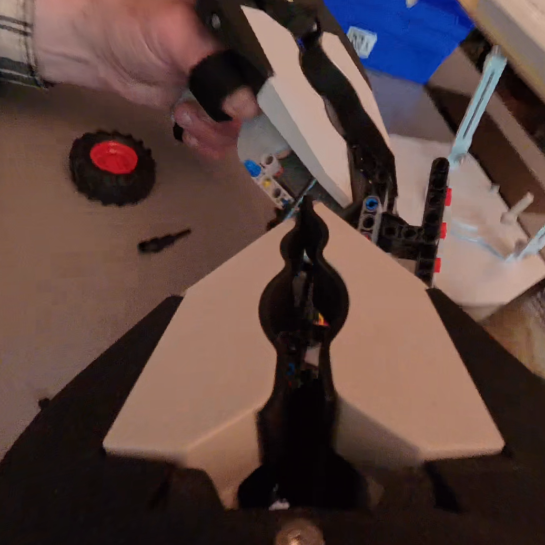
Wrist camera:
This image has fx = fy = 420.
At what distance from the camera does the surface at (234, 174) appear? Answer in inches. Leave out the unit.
14.3
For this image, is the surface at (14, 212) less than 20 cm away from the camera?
No.
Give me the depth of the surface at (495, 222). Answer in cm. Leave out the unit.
44.6
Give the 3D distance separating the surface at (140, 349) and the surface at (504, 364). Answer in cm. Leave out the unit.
6.8
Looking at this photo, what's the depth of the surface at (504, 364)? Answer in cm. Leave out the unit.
7.6
